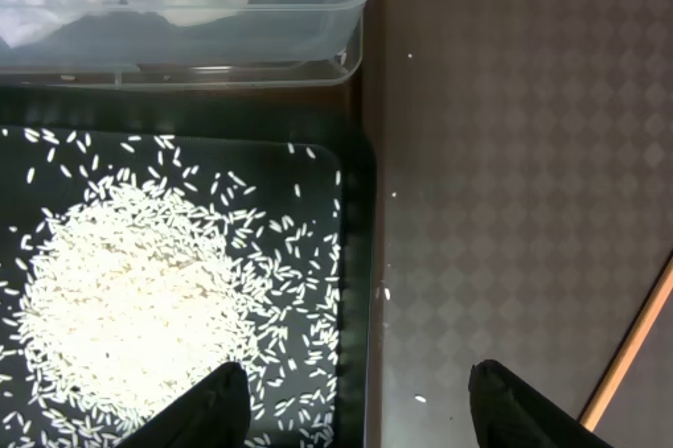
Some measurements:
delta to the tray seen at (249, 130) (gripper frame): Left by 2.0in, then up by 1.0in, then forward by 5.5in.
